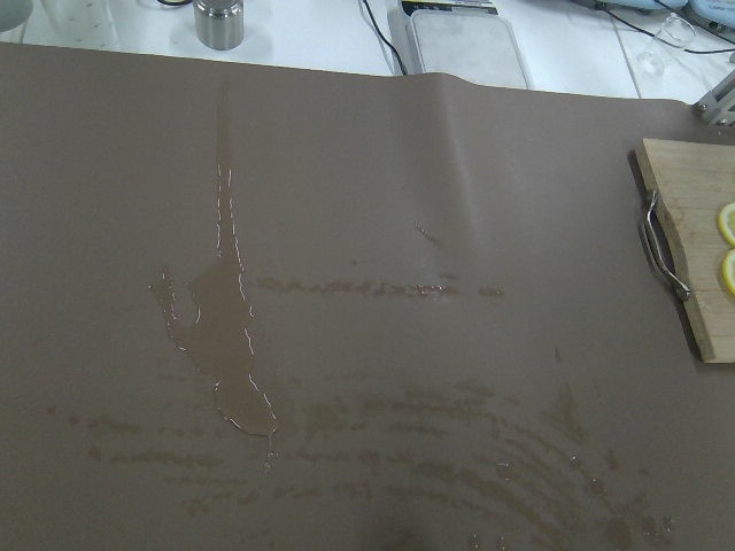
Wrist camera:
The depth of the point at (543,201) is 20.5 in.
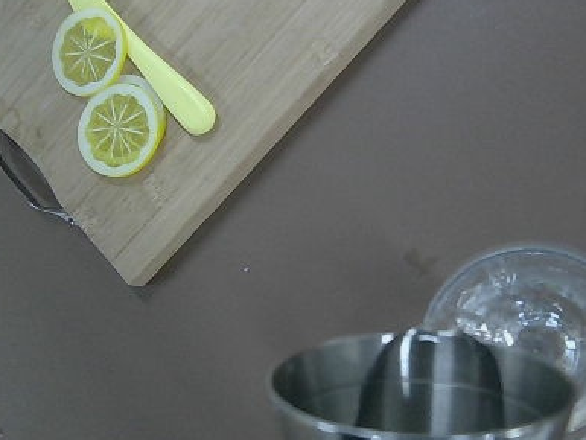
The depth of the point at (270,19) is 17.2 in.
